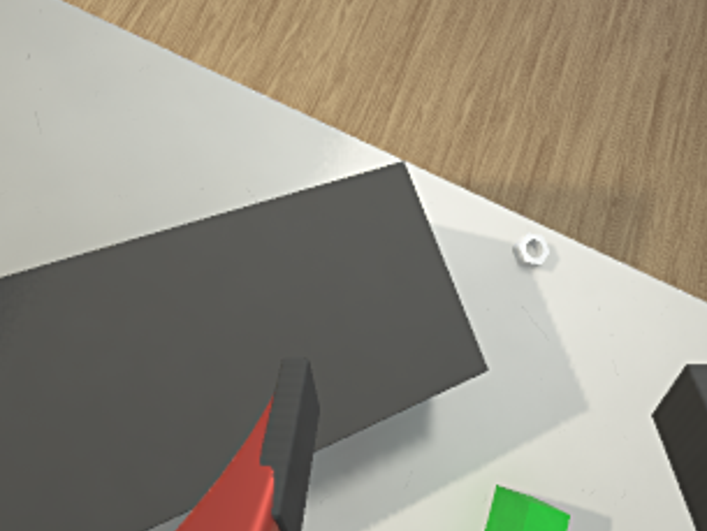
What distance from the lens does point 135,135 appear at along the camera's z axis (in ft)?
1.251

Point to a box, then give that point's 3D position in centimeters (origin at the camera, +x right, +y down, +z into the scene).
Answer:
(188, 358), at (-8.3, 4.8, 26.1)

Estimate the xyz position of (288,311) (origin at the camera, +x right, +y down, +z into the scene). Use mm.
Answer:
(-34, 26, 274)

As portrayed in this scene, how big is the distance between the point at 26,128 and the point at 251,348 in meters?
0.244

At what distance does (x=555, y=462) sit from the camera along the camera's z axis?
0.385 metres

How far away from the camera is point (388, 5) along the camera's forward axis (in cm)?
122.0

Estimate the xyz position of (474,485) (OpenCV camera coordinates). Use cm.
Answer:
(9.6, 17.3, 37.1)

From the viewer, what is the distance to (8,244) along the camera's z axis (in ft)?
1.155

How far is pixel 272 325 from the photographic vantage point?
0.890 ft

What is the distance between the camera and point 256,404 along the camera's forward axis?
0.859 feet

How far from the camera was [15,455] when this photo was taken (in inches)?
9.47

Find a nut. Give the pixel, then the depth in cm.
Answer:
(525, 256), 40.2 cm

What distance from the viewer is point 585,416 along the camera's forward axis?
39.8 cm
